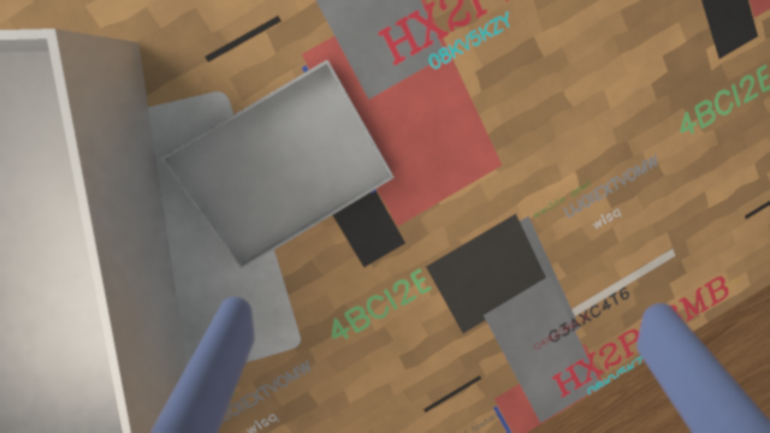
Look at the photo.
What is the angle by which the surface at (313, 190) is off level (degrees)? 0
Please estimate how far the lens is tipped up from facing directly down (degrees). 19
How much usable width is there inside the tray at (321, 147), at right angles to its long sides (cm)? 9.6
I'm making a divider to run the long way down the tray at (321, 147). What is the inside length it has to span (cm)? 13.3
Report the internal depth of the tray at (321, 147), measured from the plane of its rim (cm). 1.0
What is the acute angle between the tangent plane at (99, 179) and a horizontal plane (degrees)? 90
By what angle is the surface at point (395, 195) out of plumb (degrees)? 90
